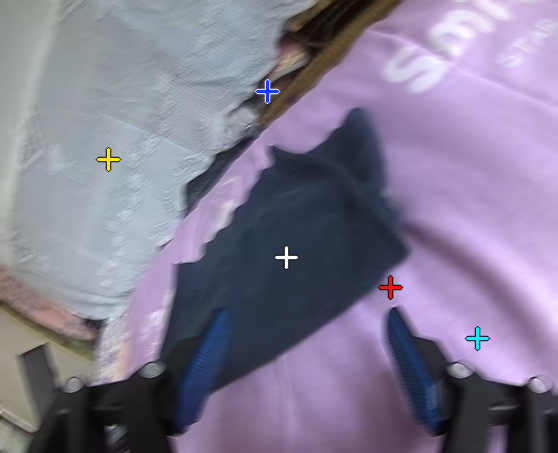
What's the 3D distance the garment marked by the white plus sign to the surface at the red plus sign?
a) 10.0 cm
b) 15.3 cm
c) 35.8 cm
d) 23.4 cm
a
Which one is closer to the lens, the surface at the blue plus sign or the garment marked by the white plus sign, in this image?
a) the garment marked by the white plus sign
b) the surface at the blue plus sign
a
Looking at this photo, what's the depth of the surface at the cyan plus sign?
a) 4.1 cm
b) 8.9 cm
b
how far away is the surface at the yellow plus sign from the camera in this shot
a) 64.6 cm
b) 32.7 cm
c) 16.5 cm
a
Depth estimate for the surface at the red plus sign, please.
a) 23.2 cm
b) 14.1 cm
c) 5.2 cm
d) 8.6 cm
b
